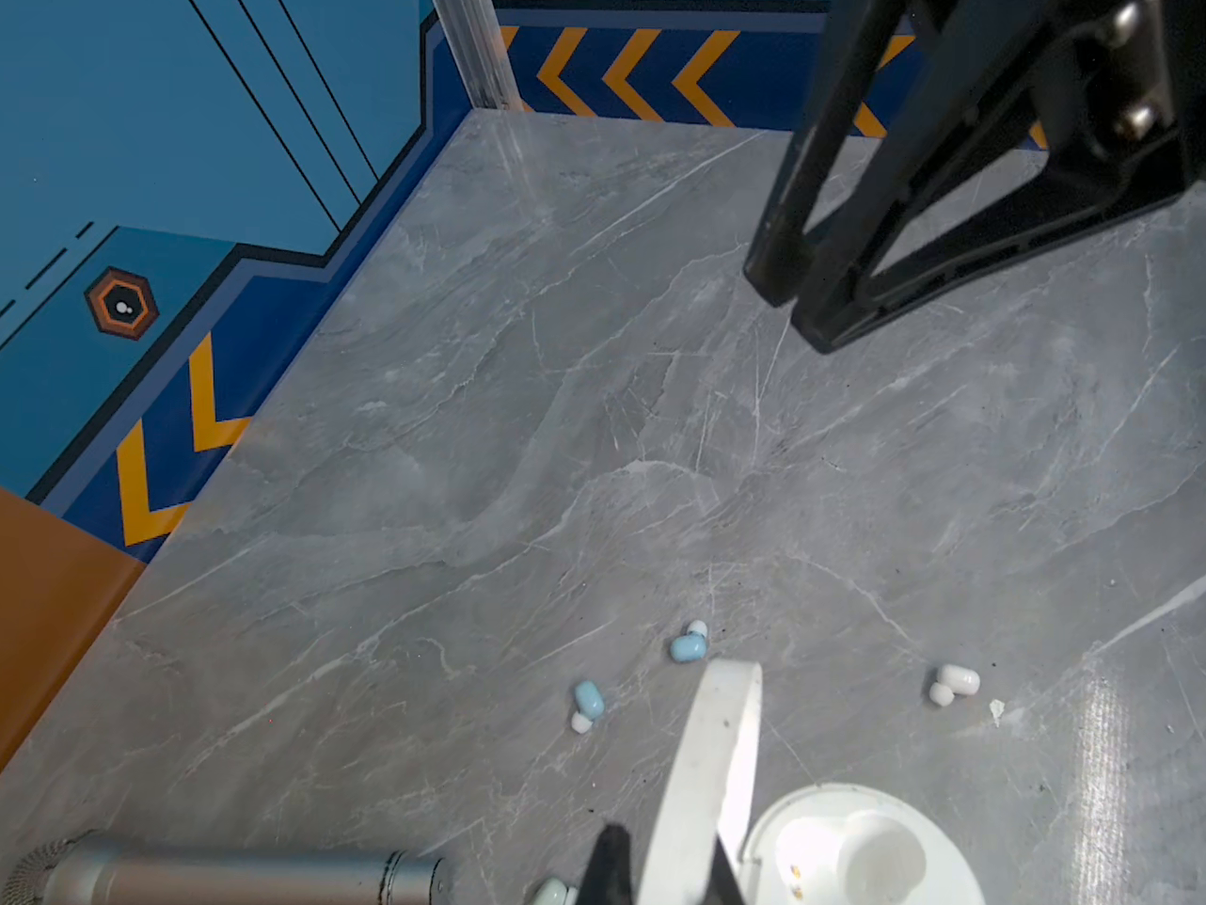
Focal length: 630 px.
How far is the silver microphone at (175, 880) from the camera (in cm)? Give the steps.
Real size: about 23.1 cm
Edge pixels: (4, 889), (445, 866)
Size in the image = sqrt((445 - 4)^2 + (889 - 866)^2) = 442 px
Depth = focal length * real size / size in the image = 630 * 23.1 / 442 = 32.9 cm
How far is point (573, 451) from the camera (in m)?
0.469
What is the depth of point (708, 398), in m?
0.474
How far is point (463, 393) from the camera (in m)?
0.512
